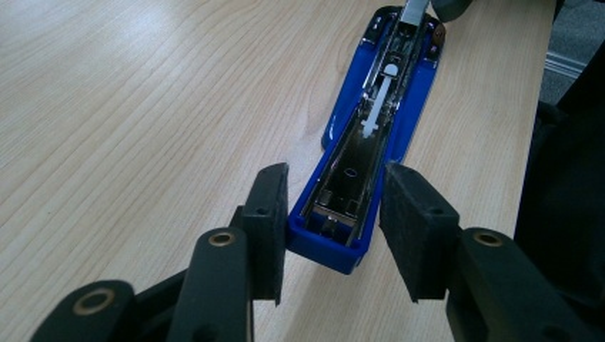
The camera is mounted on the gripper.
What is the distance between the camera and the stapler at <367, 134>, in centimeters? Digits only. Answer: 14.6
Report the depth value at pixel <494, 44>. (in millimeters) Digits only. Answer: 237
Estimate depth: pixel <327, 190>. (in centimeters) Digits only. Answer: 10.5
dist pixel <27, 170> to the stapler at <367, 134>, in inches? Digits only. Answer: 7.7
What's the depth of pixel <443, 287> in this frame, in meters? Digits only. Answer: 0.070
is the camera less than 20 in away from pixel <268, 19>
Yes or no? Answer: yes
